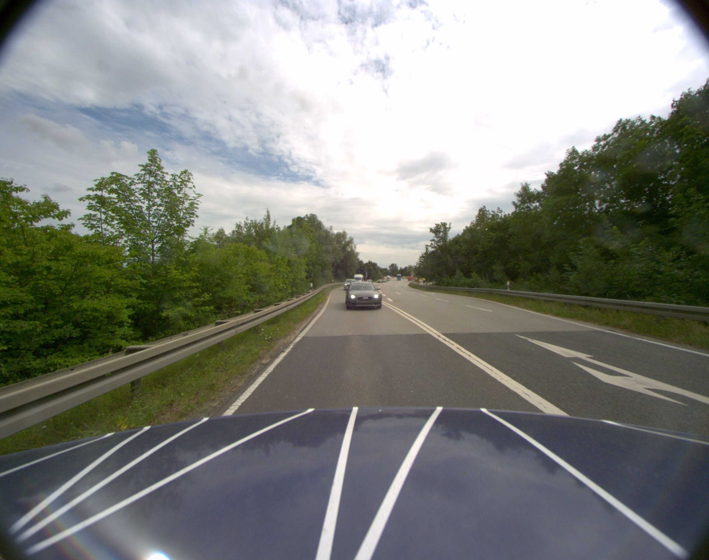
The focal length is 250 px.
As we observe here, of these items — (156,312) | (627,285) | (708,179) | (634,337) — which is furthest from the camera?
(708,179)

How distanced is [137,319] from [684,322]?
1242cm

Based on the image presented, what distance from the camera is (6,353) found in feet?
11.9

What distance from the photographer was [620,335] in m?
6.75

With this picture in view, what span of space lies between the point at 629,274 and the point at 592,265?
208 cm

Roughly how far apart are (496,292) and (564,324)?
1097 centimetres

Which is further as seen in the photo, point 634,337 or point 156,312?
point 634,337

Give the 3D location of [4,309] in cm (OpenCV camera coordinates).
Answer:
(-451, 34, 320)

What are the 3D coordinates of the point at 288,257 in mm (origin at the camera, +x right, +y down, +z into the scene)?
(-4357, -1623, 16220)

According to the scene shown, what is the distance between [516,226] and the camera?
23.0 metres

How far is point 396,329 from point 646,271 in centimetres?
875

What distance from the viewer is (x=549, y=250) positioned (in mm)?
22181

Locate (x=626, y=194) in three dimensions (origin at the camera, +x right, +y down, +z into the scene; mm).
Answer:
(15316, -4968, 14083)

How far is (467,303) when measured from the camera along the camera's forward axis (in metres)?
16.4

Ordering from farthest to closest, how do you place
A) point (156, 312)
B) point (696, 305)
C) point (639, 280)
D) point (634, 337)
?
point (639, 280) > point (696, 305) > point (634, 337) > point (156, 312)

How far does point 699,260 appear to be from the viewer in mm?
7695

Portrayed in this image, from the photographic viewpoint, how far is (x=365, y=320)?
33.0 ft

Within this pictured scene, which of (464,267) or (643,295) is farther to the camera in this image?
(464,267)

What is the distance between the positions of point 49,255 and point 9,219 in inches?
27.3

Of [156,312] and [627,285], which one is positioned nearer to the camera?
[156,312]

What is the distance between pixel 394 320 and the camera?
32.4 ft

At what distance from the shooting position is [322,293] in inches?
968

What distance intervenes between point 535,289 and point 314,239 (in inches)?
904
